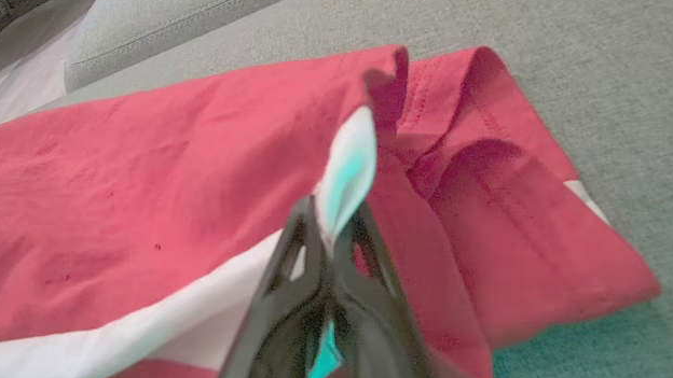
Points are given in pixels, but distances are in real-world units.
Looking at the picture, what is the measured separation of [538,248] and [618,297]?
22 mm

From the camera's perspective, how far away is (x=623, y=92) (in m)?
0.182

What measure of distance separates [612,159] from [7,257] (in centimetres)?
19.9

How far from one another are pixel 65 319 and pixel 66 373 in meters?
0.020

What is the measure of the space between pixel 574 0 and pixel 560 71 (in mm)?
50

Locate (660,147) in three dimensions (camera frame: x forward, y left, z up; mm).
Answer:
(164, -99, 13)

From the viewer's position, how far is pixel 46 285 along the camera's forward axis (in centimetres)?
16.8

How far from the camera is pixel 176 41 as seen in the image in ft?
1.826

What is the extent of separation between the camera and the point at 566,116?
0.605ft

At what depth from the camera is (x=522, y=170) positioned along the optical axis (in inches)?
6.16

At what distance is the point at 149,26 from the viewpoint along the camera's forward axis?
56.0cm

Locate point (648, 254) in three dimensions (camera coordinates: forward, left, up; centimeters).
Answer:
(14.5, -8.2, -1.7)

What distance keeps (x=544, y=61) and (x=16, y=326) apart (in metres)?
0.204

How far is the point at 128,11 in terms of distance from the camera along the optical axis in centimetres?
58.9

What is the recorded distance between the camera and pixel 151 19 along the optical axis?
1.842 feet

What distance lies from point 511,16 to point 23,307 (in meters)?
0.221

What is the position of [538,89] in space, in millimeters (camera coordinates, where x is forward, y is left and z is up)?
(198, -76, 37)

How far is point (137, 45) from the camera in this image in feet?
1.852
